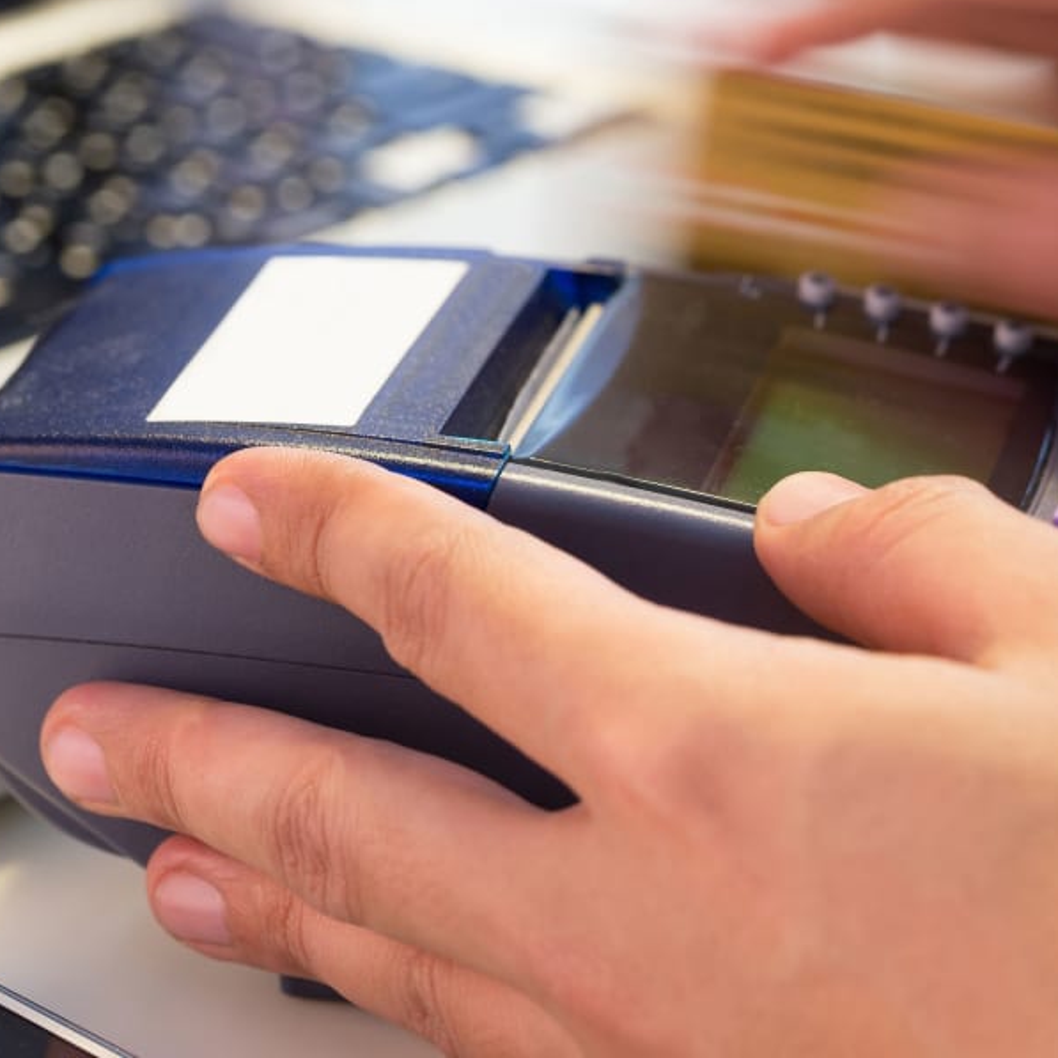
Find the distance between the blue plastic casing at pixel (679,536) and the camera. In centimeters, please. Return JSON.
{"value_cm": 27}
Find the distance between the white label sticker on terminal at pixel (309,342) and the camera. In centimeters, please. Return JSON.
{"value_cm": 29}
Find the distance between the gold credit card at pixel (849,167) and the camera. In centimeters, please. Return JSON.
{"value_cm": 34}
Find the distance between the terminal display screen at pixel (780,399) and the camera. In centimeters, please. Return JSON.
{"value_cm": 30}
Find the distance between the surface at (224,126) and the camera. In centimeters, please. Return JSON.
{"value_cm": 47}
